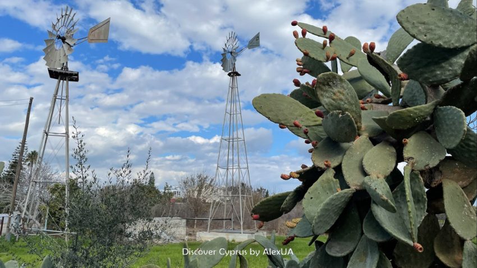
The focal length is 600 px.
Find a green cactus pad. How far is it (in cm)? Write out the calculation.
Pixel: (432, 63)
Opposite edges: (397, 64), (463, 61)
Size in the image = sqrt((463 - 397)**2 + (64 - 61)**2) = 66 px
Actual size ~ 35.6 cm
Depth = focal length * actual size / size in the image = 600 * 35.6 / 66 = 323.6 cm
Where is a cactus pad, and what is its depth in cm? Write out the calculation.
Pixel: (459, 210)
Opposite edges: (445, 179), (471, 238)
Size in the image = sqrt((471 - 445)**2 + (238 - 179)**2) = 64 px
Actual size ~ 33.3 cm
Depth = focal length * actual size / size in the image = 600 * 33.3 / 64 = 312.2 cm
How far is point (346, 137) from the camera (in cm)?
330.8
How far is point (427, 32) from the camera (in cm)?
309.6
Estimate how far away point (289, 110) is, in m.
3.659
